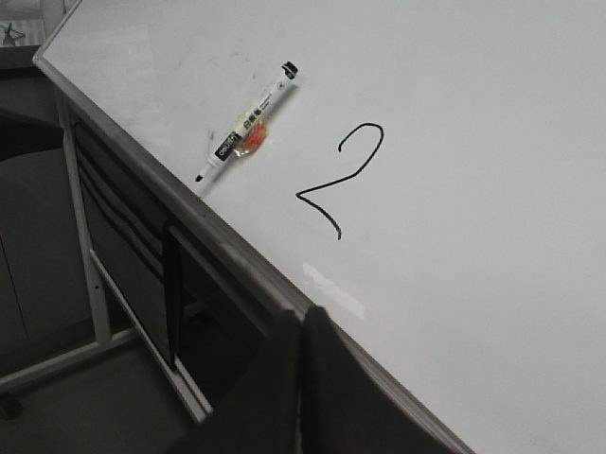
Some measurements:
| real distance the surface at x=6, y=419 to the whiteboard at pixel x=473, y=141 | 134.7 cm |
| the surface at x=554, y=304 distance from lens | 25.4 cm |
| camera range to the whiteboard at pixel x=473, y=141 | 31.5 cm |
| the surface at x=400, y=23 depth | 39.1 cm |
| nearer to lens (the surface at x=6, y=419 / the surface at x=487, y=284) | The surface at x=487, y=284 |
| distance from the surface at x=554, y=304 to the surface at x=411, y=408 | 9.8 cm |
